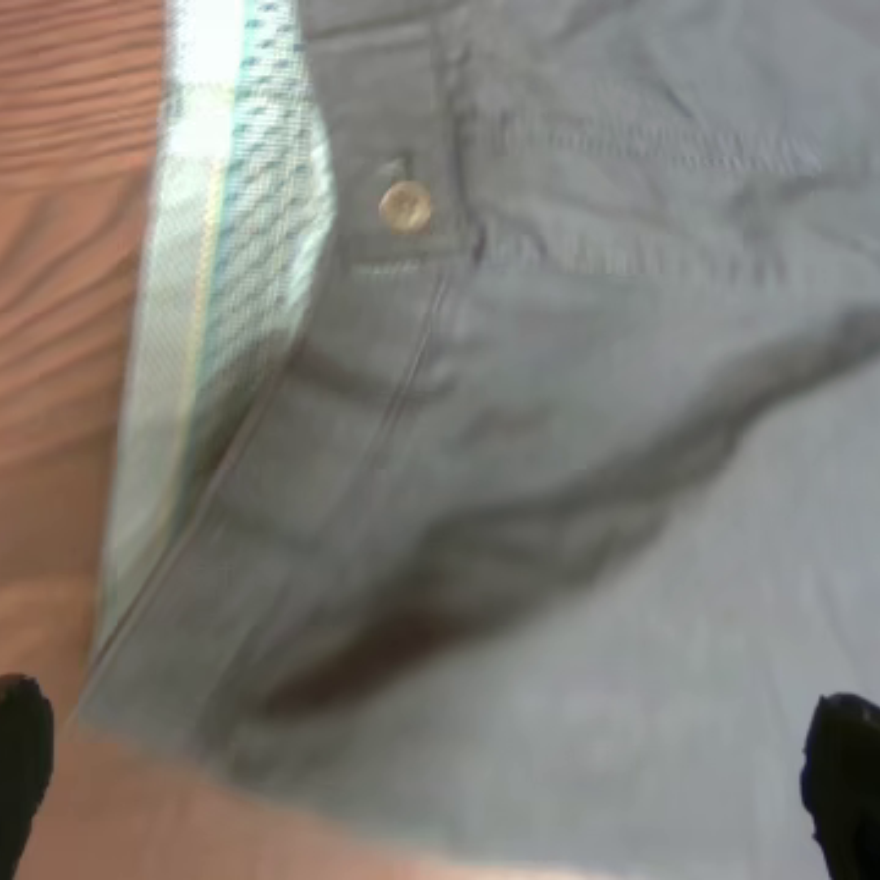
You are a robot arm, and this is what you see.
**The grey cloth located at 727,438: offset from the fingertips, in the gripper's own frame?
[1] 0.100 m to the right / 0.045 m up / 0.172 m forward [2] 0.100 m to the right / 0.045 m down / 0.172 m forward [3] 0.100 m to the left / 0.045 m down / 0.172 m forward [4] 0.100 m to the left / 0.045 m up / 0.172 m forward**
[2]

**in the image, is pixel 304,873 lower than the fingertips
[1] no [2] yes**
[2]

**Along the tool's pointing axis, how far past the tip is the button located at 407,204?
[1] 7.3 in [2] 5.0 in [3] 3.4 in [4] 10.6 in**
[1]

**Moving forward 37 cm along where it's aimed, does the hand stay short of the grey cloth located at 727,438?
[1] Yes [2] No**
[2]

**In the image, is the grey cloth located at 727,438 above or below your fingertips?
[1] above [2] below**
[1]

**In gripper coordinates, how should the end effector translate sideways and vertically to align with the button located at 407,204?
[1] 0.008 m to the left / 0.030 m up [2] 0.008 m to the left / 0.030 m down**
[1]

